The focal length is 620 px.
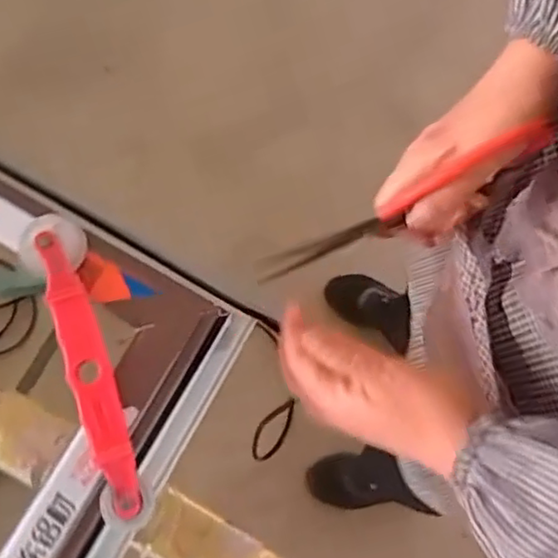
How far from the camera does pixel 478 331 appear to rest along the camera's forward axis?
0.451 metres

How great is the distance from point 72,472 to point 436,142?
29.9 centimetres

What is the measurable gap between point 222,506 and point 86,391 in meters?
1.086

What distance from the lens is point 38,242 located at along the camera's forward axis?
39.1 centimetres

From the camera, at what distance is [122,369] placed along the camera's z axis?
405 millimetres

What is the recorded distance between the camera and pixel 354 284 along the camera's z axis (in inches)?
54.55

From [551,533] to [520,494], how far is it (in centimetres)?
2.3

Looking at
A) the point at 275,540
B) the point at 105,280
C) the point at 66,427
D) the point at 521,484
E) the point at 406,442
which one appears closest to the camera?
the point at 521,484

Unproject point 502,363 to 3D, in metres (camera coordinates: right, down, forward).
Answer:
(0.148, 0.056, 0.435)

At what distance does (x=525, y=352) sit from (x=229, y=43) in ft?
1.999

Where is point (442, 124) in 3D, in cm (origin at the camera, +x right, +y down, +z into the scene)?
(9.8, -9.3, 38.0)

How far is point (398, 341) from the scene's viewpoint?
138.4cm

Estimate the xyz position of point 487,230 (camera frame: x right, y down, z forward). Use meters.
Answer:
(0.139, -0.033, 0.431)

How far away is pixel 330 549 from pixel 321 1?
45.82 inches

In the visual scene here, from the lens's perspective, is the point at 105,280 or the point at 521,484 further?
the point at 105,280

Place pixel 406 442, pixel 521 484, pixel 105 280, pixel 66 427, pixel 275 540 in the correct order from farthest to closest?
pixel 275 540 > pixel 66 427 > pixel 105 280 > pixel 406 442 > pixel 521 484

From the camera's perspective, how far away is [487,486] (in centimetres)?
34.2

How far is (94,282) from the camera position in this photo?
420 mm

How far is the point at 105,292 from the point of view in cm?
41.7

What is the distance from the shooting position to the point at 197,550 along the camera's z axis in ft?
1.479

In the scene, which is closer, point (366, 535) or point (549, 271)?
point (549, 271)

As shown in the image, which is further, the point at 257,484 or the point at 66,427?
the point at 257,484

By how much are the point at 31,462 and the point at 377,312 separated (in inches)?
39.72
